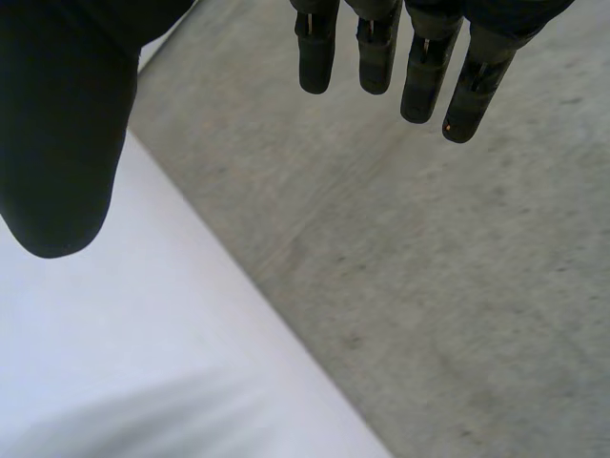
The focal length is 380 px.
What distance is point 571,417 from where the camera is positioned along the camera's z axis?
1.623 ft

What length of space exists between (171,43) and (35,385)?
85.3 centimetres

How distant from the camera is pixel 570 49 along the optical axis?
1.873 ft

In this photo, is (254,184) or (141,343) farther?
(254,184)

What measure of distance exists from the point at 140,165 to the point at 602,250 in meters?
0.781

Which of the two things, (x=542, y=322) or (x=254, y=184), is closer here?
(x=542, y=322)

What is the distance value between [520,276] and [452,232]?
114 millimetres

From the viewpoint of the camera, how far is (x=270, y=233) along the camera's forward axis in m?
0.705

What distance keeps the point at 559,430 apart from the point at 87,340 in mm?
583

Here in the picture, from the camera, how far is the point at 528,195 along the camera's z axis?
0.559m

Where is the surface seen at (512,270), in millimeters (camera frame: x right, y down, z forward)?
(310, 66, 550)

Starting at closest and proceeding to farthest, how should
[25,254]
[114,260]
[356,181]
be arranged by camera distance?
[25,254] < [114,260] < [356,181]

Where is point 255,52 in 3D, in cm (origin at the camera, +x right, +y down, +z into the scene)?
(-9.7, -36.8, 79.1)

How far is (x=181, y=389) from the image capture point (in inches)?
13.12

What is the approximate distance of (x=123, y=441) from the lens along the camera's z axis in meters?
0.254

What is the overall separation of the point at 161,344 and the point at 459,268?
0.438 metres

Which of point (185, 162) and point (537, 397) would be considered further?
point (185, 162)

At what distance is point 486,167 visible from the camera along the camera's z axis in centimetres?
58.7

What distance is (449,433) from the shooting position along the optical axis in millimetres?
542

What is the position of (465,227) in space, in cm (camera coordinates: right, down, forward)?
(25.5, 0.3, 58.3)

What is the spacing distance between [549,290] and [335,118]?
44.3cm

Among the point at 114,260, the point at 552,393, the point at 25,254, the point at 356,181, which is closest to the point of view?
the point at 25,254

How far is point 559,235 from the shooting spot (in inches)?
21.10
